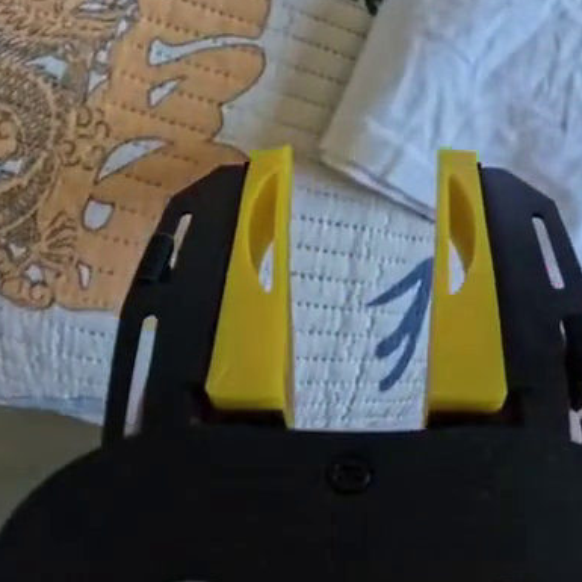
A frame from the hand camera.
lens-to-spot at pixel column 59, row 369 distance - 20 cm.
lens-to-spot at pixel column 466, row 80 distance - 22 cm.
lens-to-spot at pixel column 464, row 324 distance - 7 cm.
lens-to-spot at pixel column 570, row 170 distance - 27 cm.
lens-to-spot at pixel column 239, row 17 distance - 18 cm.
